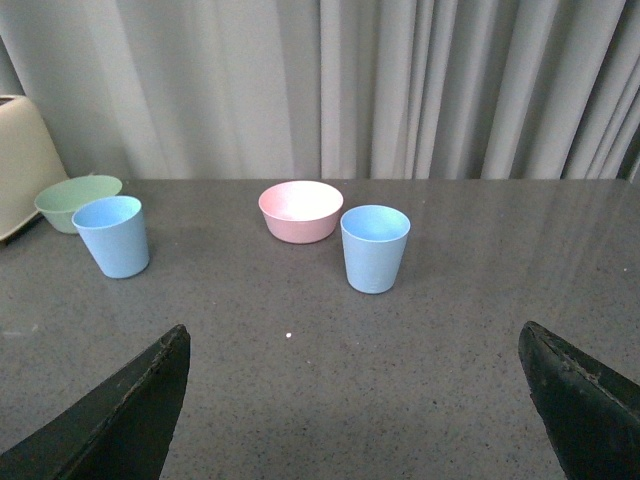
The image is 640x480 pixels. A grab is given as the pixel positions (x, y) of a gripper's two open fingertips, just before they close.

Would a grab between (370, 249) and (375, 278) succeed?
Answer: Yes

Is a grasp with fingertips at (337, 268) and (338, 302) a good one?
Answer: No

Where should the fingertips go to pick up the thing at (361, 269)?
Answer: [[332, 252], [412, 259]]

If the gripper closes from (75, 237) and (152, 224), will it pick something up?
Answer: Yes

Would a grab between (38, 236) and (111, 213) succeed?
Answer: No

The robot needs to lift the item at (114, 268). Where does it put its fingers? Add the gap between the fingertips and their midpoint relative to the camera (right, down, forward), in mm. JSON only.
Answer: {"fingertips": [[73, 242], [151, 222]], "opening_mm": 90, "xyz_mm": [-255, -15, 491]}

